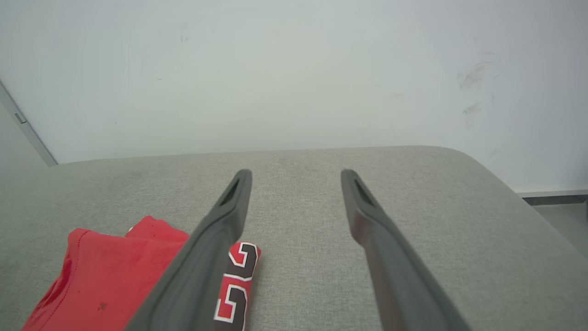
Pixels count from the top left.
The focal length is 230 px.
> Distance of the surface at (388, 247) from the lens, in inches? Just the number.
2.7
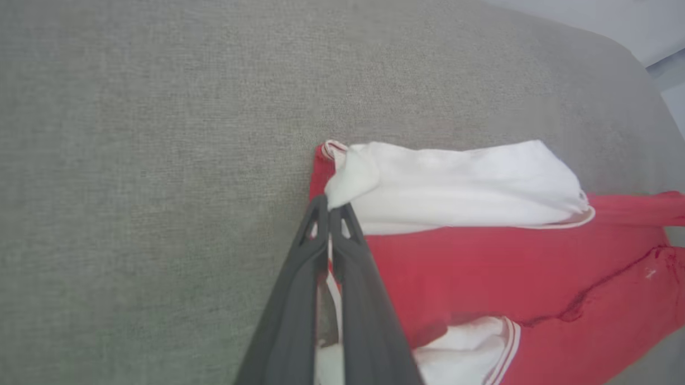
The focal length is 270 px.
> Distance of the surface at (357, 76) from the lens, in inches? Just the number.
8.8
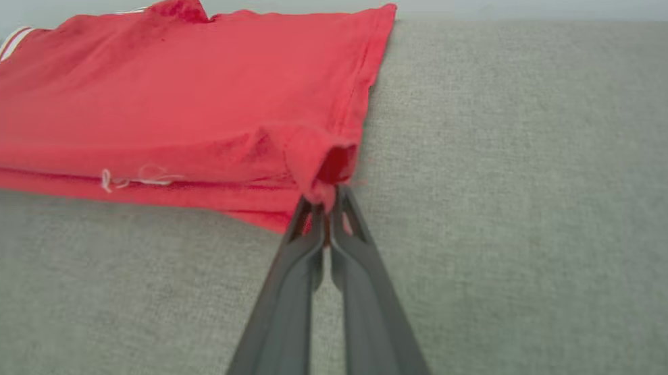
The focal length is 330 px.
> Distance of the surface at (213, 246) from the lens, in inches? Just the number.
6.9
